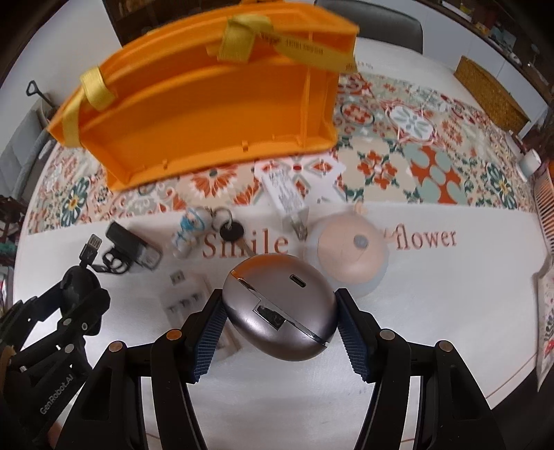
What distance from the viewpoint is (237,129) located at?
0.617ft

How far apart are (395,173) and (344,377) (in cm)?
21.8

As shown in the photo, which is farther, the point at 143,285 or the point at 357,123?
the point at 357,123

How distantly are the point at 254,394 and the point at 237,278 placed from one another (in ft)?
0.41

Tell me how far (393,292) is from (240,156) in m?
0.20

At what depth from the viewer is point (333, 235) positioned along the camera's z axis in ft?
0.52

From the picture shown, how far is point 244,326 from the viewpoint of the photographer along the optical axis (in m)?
0.09

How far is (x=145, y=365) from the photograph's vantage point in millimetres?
58

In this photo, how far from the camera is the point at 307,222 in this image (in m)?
0.20

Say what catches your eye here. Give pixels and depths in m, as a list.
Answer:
- grey oval case (277, 307): 0.093 m
- white power adapter (287, 193): 0.168 m
- blue-and-white figurine keychain (190, 232): 0.177 m
- patterned tile-print runner (398, 162): 0.218 m
- peach-coloured round gadget (350, 256): 0.151 m
- white table (432, 311): 0.163 m

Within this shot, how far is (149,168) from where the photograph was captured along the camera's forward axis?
209mm

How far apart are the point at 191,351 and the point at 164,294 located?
0.12 metres

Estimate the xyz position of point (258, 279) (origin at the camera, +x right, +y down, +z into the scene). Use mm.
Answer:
(-10, 19, 99)

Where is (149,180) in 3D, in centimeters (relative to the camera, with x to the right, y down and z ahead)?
(-15.2, -6.7, 20.8)

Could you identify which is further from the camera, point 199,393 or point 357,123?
point 357,123

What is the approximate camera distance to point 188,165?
208 millimetres

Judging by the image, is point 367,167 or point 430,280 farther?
point 367,167

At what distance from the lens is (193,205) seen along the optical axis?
8.22 inches
